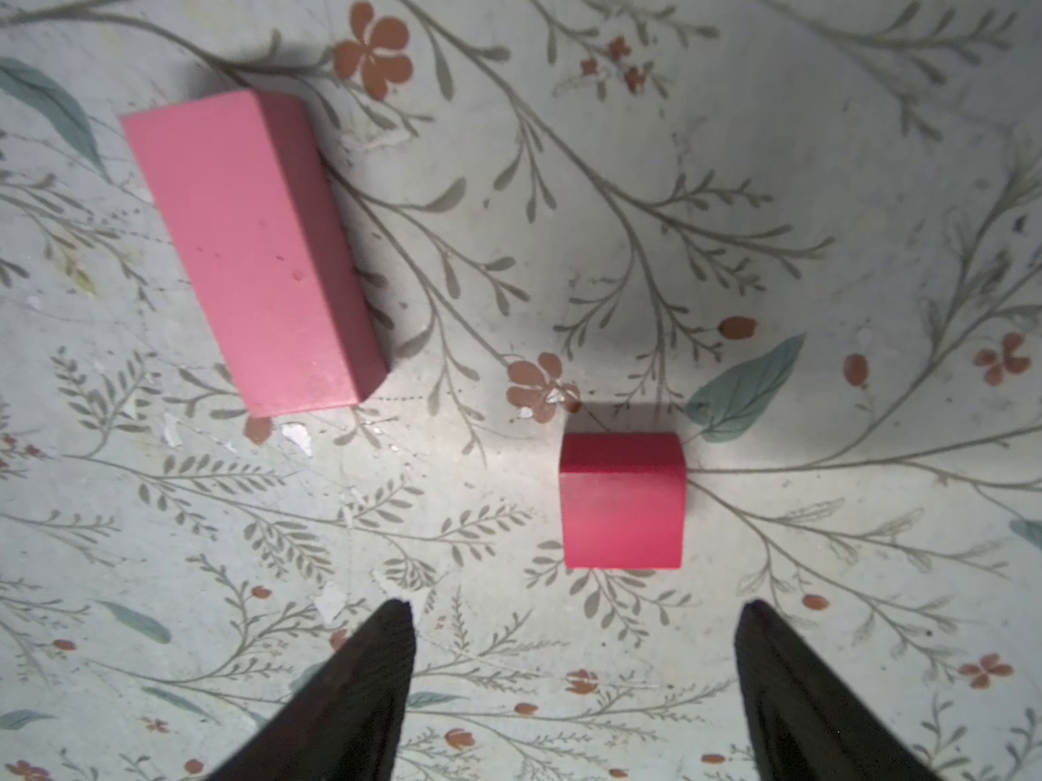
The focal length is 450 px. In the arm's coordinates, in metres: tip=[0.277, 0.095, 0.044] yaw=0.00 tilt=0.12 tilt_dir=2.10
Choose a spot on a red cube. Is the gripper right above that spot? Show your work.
Red cube: at (620, 472)
Going straight down, the gripper lands at: (578, 545)
Error right in the picture ≈ 0.010 m
Error up in the picture ≈ 0.020 m
Picture right, in the arm's axes = (cos(yaw), sin(yaw)) = (cos(0.00), sin(0.00)) = (1.000, 0.000)
Picture up, in the arm's axes = (-sin(yaw), cos(yaw)) = (0.000, 1.000)
Move = error right × picture right + error up × picture up = 0.010 × (1.000, 0.000) + 0.020 × (0.000, 1.000) = (0.010, 0.020) m
New position = tip + move = (0.277, 0.095) + (0.010, 0.020) = (0.287, 0.115) m
Length of the move = √(0.010² + 0.020²) = 0.022 m
Lined up (within 0.02 m)? 0.022 ≥ 0.02, so no
